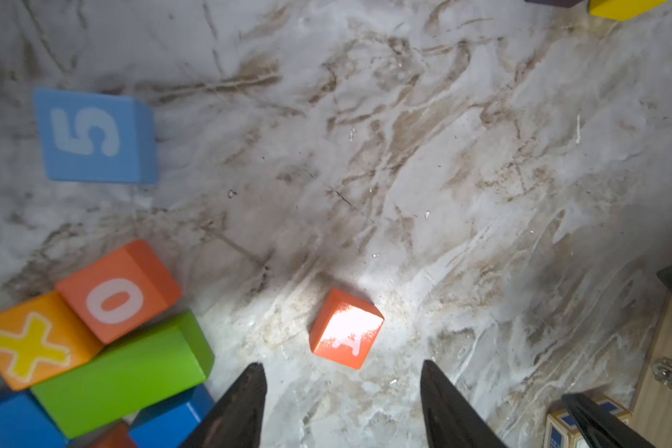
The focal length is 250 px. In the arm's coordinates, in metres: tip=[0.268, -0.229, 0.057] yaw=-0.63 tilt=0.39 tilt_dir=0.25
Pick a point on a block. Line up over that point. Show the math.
Block: pixel (345, 328)
Spot straight below the gripper: (326, 327)
Offset right in the picture ≈ 0.010 m
Offset up in the picture ≈ -0.002 m
Picture right, in the arm's axes = (cos(yaw), sin(yaw)) = (cos(-0.63), sin(-0.63)) = (0.808, -0.589)
Picture up, in the arm's axes = (-sin(yaw), cos(yaw)) = (0.589, 0.808)
Move = offset right × picture right + offset up × picture up = 0.010 × (0.808, -0.589) + (-0.002) × (0.589, 0.808) = (0.007, -0.008) m
Target = tip + move = (0.268, -0.229) + (0.007, -0.008) = (0.275, -0.237) m
Length of the move = √(0.007² + (-0.008)²) = 0.011 m
Lined up already (within 0.02 m)? 0.011 < 0.02, so yes
